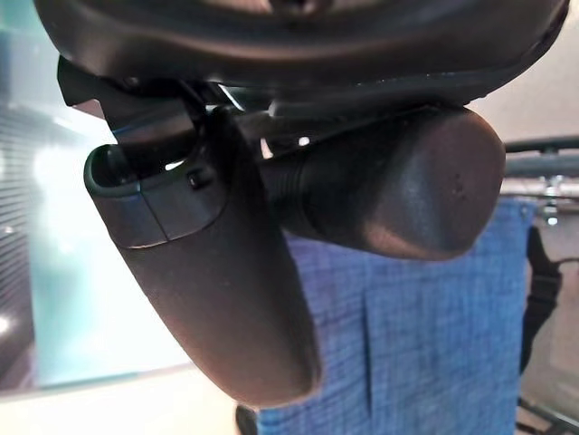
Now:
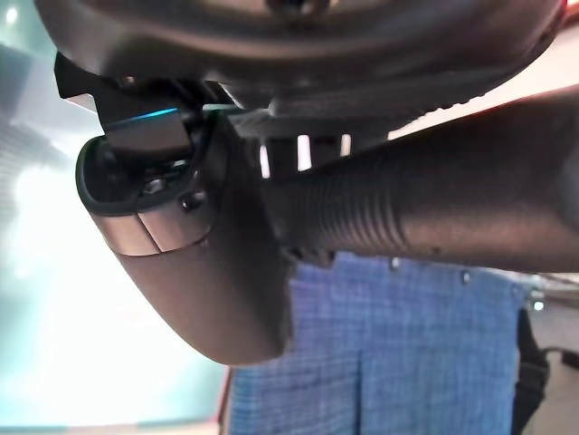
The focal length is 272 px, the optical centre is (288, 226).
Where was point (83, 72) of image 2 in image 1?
on the gripper
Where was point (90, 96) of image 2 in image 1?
on the gripper
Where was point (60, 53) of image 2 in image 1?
on the gripper
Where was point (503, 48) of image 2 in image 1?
on the gripper
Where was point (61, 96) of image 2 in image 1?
on the gripper
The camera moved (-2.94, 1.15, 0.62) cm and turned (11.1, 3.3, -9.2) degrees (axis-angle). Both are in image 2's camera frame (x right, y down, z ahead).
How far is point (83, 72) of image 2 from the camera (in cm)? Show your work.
Same point in image 1: it moves with the camera, so can't triangulate
Depth by eye ~ 4.7 cm
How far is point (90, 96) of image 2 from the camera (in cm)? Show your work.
Same point in image 1: it moves with the camera, so can't triangulate
Depth by eye ~ 4.7 cm
